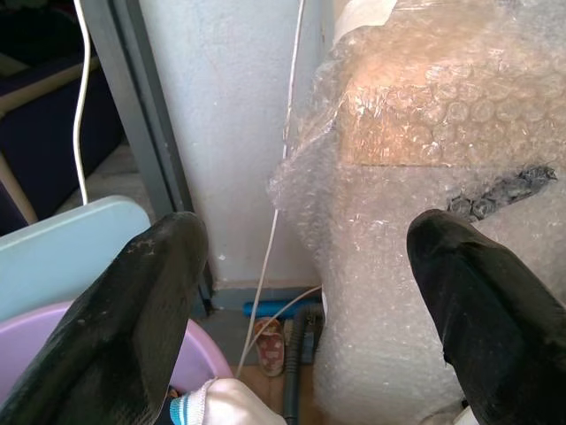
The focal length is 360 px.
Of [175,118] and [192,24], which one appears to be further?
[175,118]

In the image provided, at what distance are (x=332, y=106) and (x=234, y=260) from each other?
2.752ft

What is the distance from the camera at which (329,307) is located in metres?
0.29

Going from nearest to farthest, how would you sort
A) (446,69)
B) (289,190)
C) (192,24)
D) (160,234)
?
(160,234), (446,69), (289,190), (192,24)

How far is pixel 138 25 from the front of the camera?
0.65m

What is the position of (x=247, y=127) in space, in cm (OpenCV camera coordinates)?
(-8.5, -18.6, 79.6)

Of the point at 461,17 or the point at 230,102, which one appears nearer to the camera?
the point at 461,17

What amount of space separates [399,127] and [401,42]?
42 millimetres

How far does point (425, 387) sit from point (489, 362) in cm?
25.7

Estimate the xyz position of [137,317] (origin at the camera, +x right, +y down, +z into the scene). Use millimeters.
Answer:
(-25, 18, 61)

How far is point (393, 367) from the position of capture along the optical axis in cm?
28.3

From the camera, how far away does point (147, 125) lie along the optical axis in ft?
2.42

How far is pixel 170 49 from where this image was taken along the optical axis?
708 millimetres

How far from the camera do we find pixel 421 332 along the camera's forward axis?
252 millimetres

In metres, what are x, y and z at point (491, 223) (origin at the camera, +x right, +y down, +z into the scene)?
(0.116, 0.007, 0.201)

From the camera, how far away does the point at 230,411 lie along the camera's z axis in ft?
0.87

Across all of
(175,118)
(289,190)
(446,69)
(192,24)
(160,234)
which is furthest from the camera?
(175,118)

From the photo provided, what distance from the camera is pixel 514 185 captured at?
189 millimetres

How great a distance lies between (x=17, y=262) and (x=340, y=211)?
36.3cm

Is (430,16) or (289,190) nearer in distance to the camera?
(430,16)

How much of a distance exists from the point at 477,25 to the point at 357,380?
275 mm

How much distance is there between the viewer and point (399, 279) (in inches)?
8.99

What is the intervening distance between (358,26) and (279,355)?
0.88 meters
